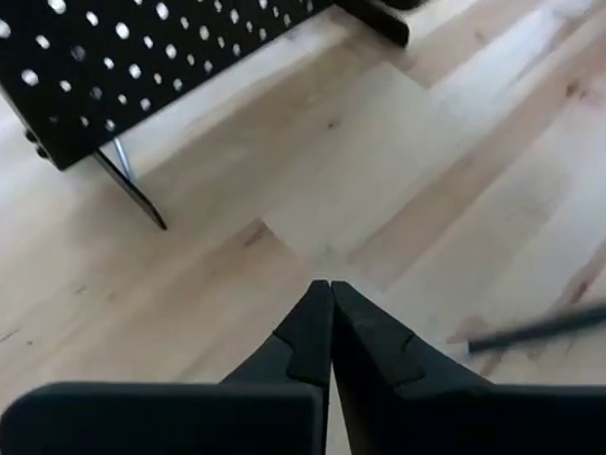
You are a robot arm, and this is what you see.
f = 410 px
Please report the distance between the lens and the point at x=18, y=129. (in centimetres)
27.6 centimetres
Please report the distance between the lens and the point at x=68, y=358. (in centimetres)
20.9 centimetres
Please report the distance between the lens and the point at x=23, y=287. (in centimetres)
22.4 centimetres
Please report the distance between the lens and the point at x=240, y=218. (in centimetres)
25.9 centimetres
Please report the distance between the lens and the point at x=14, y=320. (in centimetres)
21.5 centimetres
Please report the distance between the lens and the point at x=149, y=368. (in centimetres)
21.1 centimetres
